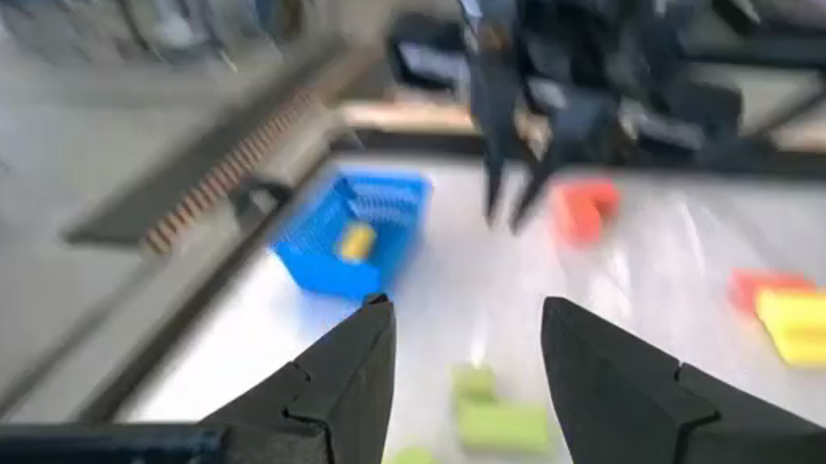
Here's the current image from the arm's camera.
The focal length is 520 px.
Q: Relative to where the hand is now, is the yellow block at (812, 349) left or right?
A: right
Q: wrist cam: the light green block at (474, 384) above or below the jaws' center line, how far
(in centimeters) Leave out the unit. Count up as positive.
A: -18.7
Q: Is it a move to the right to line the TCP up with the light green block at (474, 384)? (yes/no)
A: yes
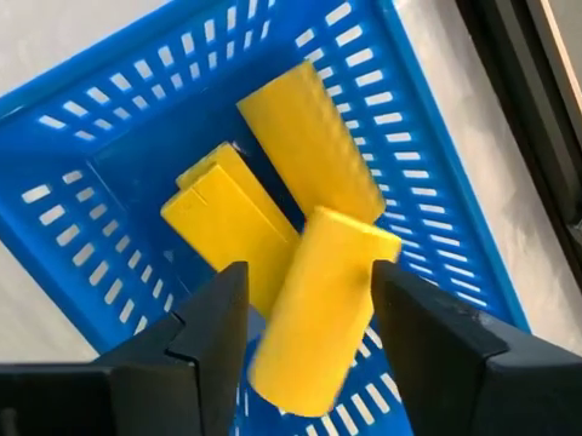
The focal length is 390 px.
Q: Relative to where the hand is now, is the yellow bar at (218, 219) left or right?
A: left
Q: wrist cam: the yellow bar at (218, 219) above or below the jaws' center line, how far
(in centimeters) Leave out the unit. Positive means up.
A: +1.0
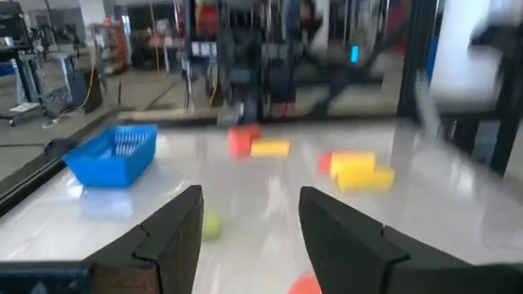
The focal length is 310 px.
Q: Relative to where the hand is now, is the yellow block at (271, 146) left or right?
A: right
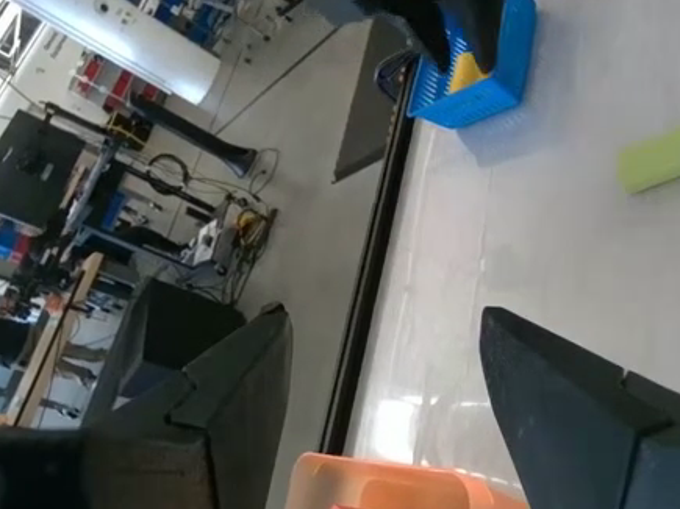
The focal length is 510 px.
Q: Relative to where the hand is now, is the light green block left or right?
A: right
